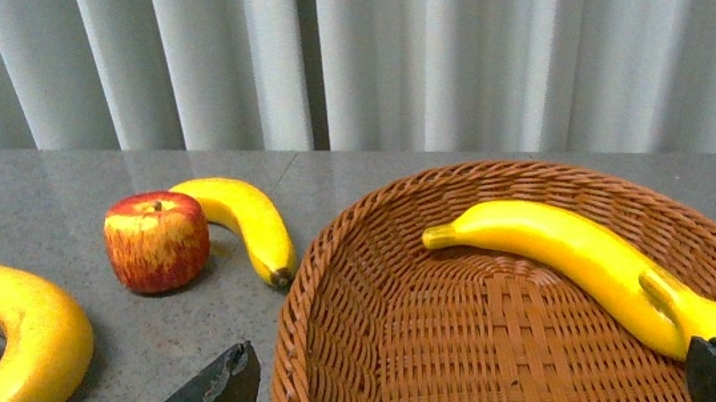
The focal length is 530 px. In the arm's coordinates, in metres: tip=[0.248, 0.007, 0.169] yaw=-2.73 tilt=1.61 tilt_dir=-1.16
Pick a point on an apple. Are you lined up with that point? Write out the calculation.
Apple: at (156, 230)
Where the gripper would land if lowered straight down: below the picture
Gap right in the picture: about -0.186 m
Gap up in the picture: about 0.237 m
Picture right, in the arm's axes = (cos(yaw), sin(yaw)) = (cos(-2.73), sin(-2.73)) = (-0.916, -0.400)
Picture up, in the arm's axes = (-sin(yaw), cos(yaw)) = (0.400, -0.916)
Move = gap right * picture right + gap up * picture up = -0.186 * (-0.916, -0.400) + 0.237 * (0.400, -0.916) = (0.265, -0.143) m
New position = tip + move = (0.248, 0.007) + (0.265, -0.143) = (0.513, -0.136) m
Length of the move = sqrt(0.265^2 + (-0.143)^2) = 0.301 m
Lined up (within 0.02 m)? 0.301 >= 0.02, so no
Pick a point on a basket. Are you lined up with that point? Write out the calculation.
Basket: at (463, 401)
Where the gripper would land if lowered straight down: below the picture
Gap right in the picture: about 0.013 m
Gap up in the picture: about 0.126 m
Picture right, in the arm's axes = (cos(yaw), sin(yaw)) = (cos(-2.73), sin(-2.73)) = (-0.916, -0.400)
Picture up, in the arm's axes = (-sin(yaw), cos(yaw)) = (0.400, -0.916)
Move = gap right * picture right + gap up * picture up = 0.013 * (-0.916, -0.400) + 0.126 * (0.400, -0.916) = (0.038, -0.121) m
New position = tip + move = (0.248, 0.007) + (0.038, -0.121) = (0.286, -0.114) m
Length of the move = sqrt(0.038^2 + (-0.121)^2) = 0.127 m
Lined up (within 0.02 m)? 0.127 >= 0.02, so no
